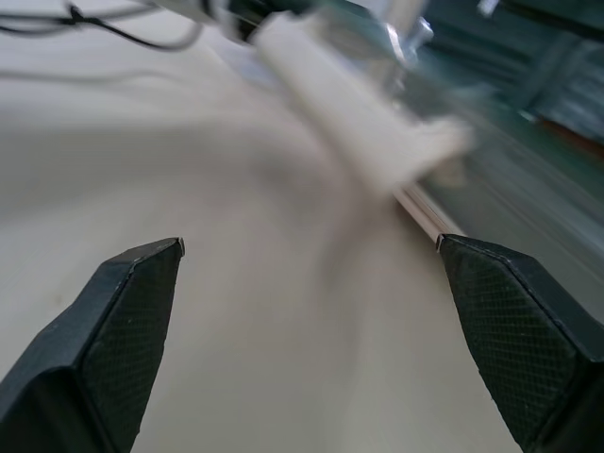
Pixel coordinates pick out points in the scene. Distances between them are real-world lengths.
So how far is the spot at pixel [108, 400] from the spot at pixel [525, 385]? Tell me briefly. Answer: Around 7.2 centimeters, point to point.
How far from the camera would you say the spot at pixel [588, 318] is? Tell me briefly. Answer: It's about 6.1 centimeters away.
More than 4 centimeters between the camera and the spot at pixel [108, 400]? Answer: Yes.
